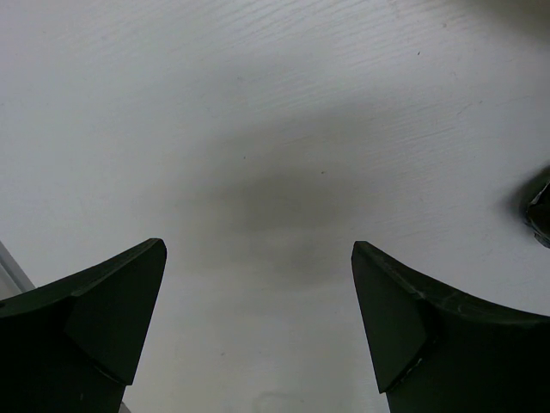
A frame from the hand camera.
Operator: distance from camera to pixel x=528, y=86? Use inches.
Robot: 8.2 inches
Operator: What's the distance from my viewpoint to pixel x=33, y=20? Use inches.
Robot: 8.8 inches
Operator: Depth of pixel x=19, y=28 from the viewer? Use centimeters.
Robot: 22.6 centimeters
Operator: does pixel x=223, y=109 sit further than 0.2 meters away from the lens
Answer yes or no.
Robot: Yes
